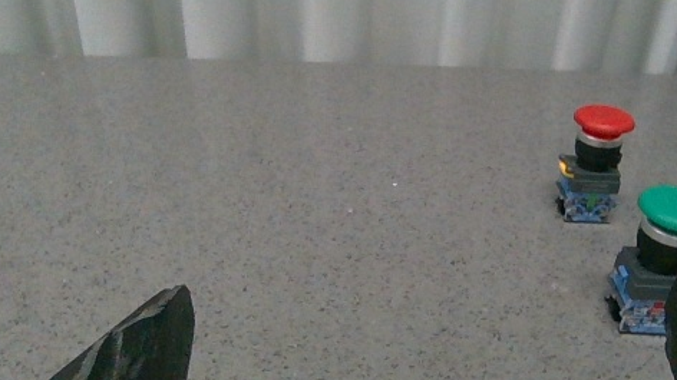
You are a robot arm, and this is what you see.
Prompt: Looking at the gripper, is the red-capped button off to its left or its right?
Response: right

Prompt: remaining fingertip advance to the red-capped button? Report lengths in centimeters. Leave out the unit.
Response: 26.1

